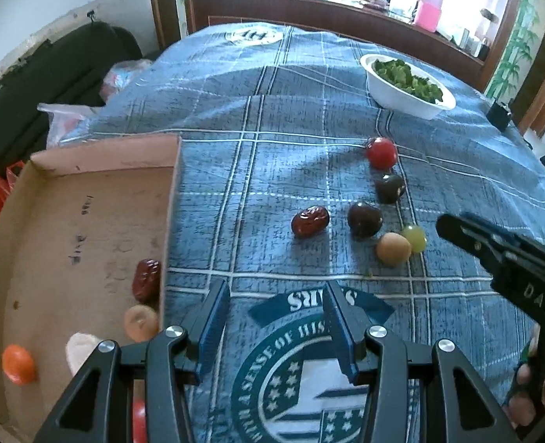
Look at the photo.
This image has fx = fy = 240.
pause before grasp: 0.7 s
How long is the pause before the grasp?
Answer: 0.7 seconds
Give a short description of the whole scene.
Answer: A table covered with a blue patterned cloth has several small round and oval fruit-like items scattered on it. An open cardboard box on the left holds a few more, and a white bowl of leafy greens sits near the back. Black gripper fingers reach in from the bottom and right edges.
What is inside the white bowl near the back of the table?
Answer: Green leaves are in the white bowl.
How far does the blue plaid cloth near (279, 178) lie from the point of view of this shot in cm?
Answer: 21 centimetres
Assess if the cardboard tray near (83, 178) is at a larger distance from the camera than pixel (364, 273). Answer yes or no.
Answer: Yes
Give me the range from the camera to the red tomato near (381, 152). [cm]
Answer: 21 centimetres
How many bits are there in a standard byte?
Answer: Eight bits
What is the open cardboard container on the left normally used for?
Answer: It is normally used for holding, storing or carrying things.
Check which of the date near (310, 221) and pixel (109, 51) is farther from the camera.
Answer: Pixel (109, 51)
